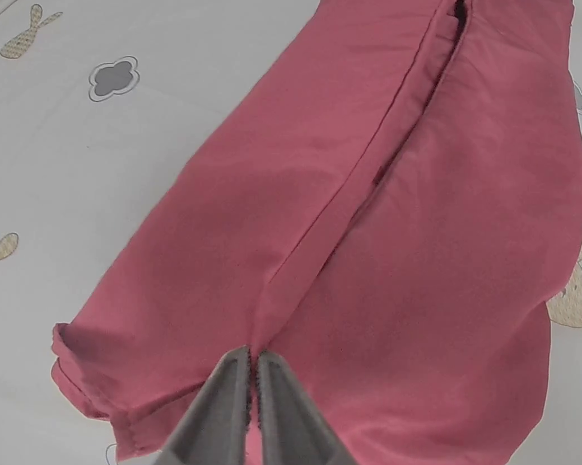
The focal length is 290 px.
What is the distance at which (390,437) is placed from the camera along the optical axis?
116mm

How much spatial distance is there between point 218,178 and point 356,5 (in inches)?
6.39

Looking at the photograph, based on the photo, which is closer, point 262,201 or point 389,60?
point 262,201

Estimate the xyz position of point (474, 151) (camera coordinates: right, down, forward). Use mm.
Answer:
(105, -43, 149)

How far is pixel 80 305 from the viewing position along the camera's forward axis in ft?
0.456

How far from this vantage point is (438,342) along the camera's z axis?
0.123m

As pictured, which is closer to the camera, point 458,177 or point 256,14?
point 458,177

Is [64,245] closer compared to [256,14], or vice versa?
[64,245]

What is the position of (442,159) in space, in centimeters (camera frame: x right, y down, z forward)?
(8.4, -3.8, 14.9)

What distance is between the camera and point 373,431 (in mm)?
118

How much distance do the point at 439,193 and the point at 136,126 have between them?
18.9 centimetres

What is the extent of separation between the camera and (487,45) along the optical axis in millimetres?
179

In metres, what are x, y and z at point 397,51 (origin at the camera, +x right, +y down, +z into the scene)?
(0.069, -0.109, 0.156)

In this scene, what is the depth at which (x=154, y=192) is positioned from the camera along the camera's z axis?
6.22 inches

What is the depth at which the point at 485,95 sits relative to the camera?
6.41 inches

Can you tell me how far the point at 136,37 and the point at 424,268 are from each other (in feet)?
0.883

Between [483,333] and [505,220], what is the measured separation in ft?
0.185

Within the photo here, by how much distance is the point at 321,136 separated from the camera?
5.66 inches

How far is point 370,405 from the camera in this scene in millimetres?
119

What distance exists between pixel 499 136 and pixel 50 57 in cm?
36.7

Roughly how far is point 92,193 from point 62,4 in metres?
0.275
